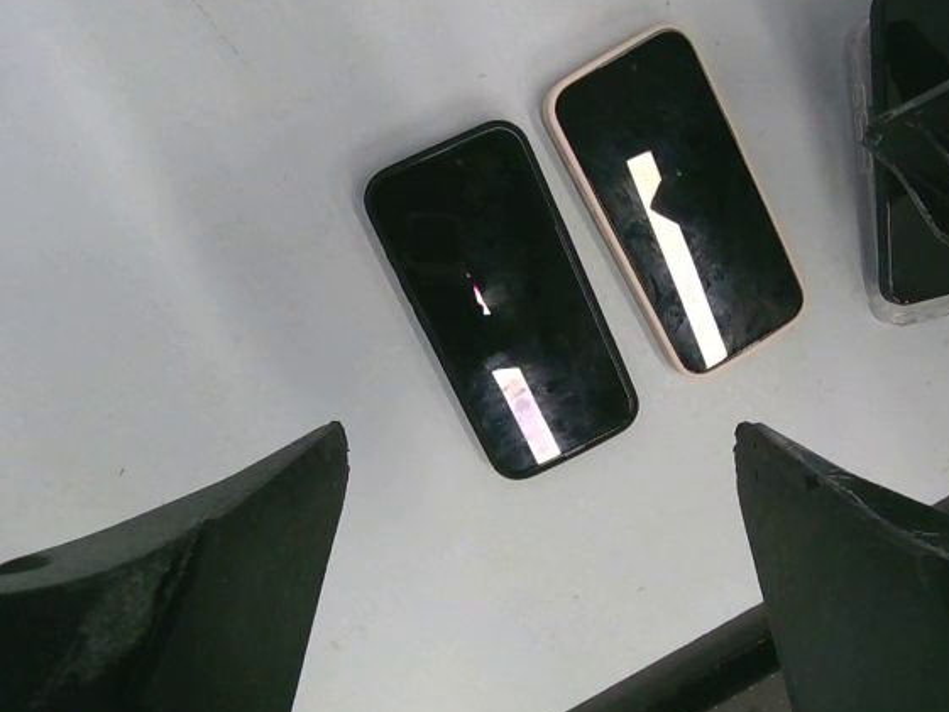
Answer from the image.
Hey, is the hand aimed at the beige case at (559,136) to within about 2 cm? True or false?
False.

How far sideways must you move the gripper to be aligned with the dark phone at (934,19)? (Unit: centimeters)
The lateral shift required before the jaws line up with the dark phone at (934,19) is 17.9 cm to the right.

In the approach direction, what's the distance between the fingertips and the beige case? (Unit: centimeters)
Ignoring sideways offset, the beige case is ahead of the fingertips along the gripper's pointing direction by 17.6 cm.

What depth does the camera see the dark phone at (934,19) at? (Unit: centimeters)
In camera coordinates, the dark phone at (934,19) has a depth of 29.8 cm.

